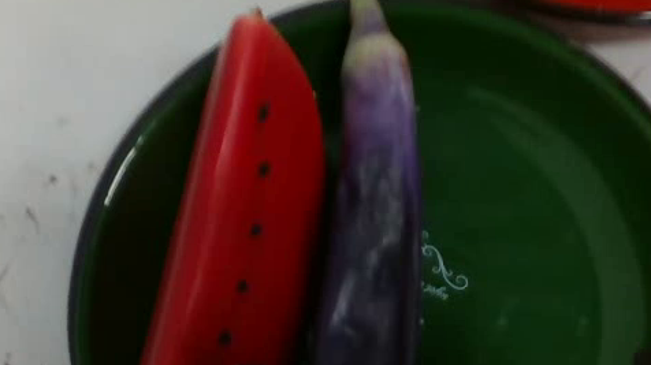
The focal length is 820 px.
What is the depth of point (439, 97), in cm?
30.0
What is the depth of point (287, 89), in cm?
25.5
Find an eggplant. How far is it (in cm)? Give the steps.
Location: (369, 261)
Edges: (331, 248), (419, 257)
Size in pixels = √((419 - 331)² + (257 - 248)²) = 88 px
Actual size ≈ 2.8 cm
Distance from the camera = focal length · actual size / size in pixels = 820 · 2.8 / 88 = 26.1 cm
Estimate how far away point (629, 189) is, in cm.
28.5
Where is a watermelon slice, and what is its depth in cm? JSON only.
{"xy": [237, 253], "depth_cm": 25.0}
